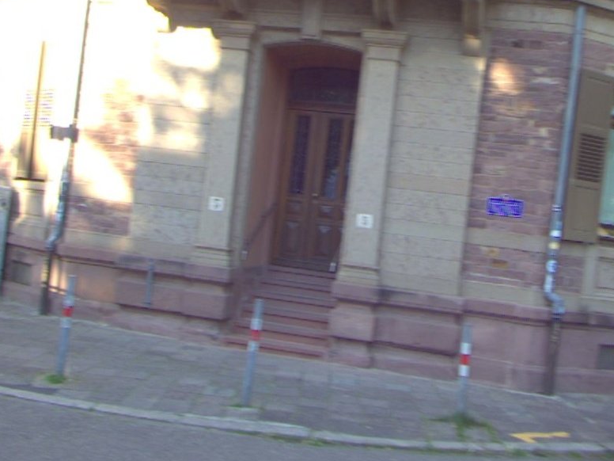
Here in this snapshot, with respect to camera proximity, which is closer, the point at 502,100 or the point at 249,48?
the point at 502,100

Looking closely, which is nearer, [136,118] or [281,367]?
[281,367]

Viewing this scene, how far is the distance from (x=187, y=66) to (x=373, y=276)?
3.62 meters

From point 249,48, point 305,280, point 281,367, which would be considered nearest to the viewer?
point 281,367

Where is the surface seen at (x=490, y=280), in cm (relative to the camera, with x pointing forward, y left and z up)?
(945, -227, -59)

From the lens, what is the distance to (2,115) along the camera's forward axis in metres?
12.8

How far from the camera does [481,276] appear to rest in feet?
31.1

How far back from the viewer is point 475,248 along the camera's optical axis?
9.51 metres

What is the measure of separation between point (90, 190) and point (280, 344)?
334 centimetres

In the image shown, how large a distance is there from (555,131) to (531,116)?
333 mm

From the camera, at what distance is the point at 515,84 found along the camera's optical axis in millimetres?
9453

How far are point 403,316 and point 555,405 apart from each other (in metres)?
2.06

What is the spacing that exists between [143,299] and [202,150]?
6.67 feet

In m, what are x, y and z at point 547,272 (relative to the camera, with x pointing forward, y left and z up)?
(9.35, -2.94, -0.50)

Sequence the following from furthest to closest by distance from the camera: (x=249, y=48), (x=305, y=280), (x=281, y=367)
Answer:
(x=305, y=280)
(x=249, y=48)
(x=281, y=367)

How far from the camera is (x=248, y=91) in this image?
10.3 meters

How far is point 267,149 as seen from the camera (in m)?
11.1

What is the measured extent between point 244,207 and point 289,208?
1392 mm

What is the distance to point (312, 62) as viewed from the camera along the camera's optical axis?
37.0ft

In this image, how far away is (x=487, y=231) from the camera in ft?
31.1

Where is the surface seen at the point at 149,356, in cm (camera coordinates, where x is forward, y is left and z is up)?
(911, 179, -140)

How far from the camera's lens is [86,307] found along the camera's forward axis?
1074 cm

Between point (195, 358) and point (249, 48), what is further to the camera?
point (249, 48)
